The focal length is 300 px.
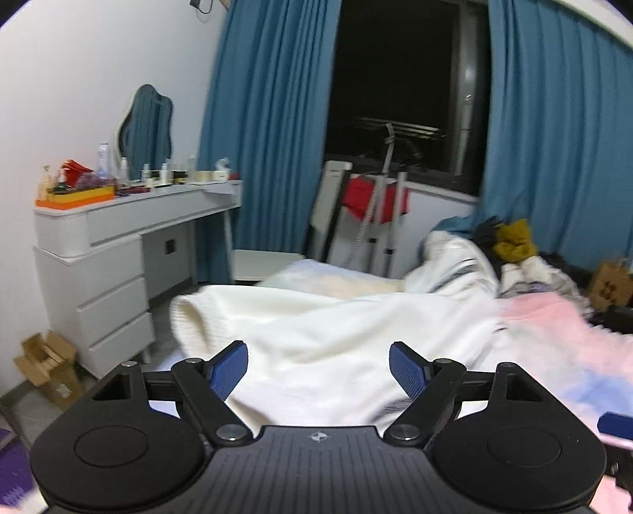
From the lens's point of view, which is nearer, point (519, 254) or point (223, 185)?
point (519, 254)

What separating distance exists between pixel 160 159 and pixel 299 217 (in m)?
0.92

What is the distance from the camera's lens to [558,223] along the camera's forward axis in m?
1.36

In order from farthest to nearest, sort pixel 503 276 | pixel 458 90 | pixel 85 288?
pixel 458 90
pixel 503 276
pixel 85 288

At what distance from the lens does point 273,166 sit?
1742 mm

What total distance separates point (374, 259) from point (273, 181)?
784mm

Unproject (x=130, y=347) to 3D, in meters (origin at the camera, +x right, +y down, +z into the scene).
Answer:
(-0.825, 0.311, 1.071)

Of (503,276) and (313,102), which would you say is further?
(313,102)

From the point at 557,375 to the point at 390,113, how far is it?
1693 mm

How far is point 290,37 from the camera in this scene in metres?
1.43

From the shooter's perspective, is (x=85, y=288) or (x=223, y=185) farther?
(x=223, y=185)

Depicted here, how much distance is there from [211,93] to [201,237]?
1.03 meters

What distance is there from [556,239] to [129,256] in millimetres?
2270

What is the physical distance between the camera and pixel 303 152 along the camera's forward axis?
166.8cm

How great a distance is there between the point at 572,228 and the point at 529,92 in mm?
865

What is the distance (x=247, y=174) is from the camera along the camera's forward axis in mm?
1795

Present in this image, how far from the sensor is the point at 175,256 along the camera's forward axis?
5.988ft

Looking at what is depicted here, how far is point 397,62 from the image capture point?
148.4 centimetres

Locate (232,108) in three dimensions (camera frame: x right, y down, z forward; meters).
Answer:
(-0.576, -1.095, 1.659)

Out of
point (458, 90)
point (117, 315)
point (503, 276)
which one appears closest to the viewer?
point (117, 315)

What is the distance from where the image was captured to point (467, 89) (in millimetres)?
1435

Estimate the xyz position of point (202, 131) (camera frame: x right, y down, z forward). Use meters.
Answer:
(-0.790, -0.968, 1.709)

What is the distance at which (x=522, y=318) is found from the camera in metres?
0.70
